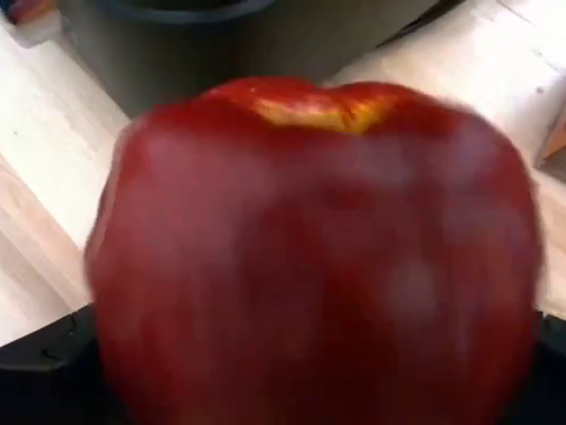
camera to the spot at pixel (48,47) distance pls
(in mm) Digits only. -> 156
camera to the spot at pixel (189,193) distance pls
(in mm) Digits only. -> 64
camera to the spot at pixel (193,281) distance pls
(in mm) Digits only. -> 61
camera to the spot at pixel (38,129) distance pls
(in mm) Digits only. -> 144
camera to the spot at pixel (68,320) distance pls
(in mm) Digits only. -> 70
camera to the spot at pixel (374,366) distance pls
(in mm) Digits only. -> 62
